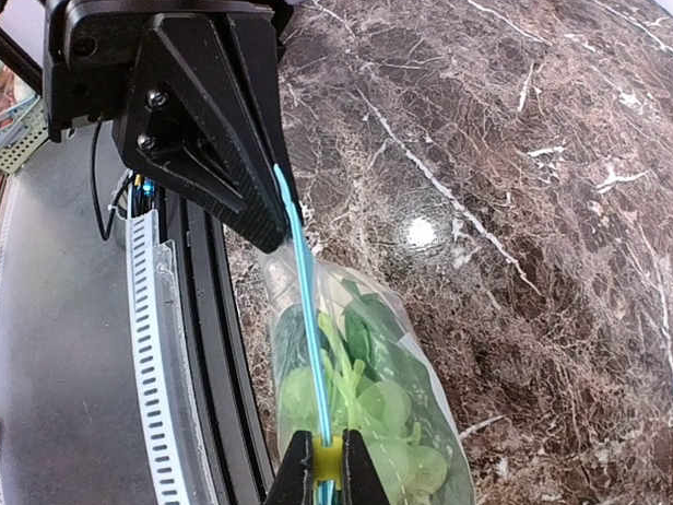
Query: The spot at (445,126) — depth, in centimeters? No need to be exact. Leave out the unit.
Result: 34
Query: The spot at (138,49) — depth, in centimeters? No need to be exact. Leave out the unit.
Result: 9
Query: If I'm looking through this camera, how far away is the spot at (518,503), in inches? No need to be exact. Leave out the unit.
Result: 8
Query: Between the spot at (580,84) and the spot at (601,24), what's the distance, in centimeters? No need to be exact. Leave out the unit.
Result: 15
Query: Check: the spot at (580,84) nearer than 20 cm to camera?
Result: Nope.
